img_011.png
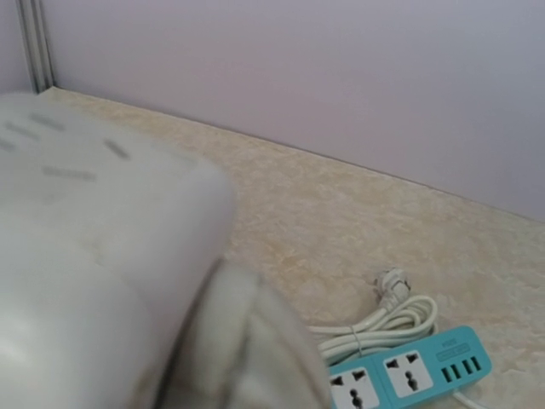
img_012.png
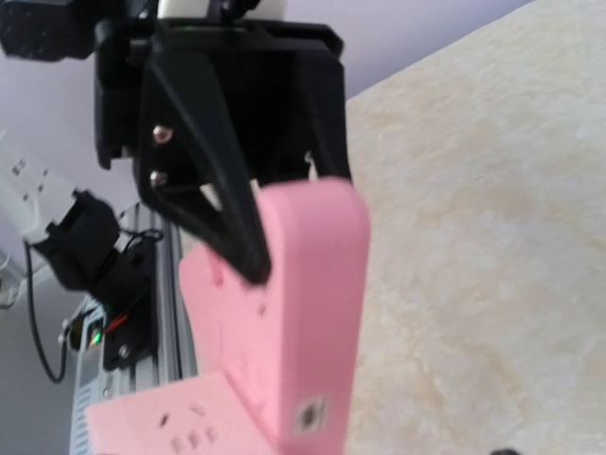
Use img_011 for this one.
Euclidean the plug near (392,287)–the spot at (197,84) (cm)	42.3
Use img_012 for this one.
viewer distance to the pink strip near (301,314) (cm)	14.1
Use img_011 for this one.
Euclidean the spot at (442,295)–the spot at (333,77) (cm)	30.6
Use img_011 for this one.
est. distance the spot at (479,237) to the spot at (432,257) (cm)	8.8
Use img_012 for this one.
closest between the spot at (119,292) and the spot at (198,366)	spot at (198,366)
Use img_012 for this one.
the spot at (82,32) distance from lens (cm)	23.4
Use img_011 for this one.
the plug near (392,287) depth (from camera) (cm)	39.5
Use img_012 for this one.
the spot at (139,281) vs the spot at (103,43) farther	spot at (139,281)
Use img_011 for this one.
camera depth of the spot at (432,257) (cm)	48.4
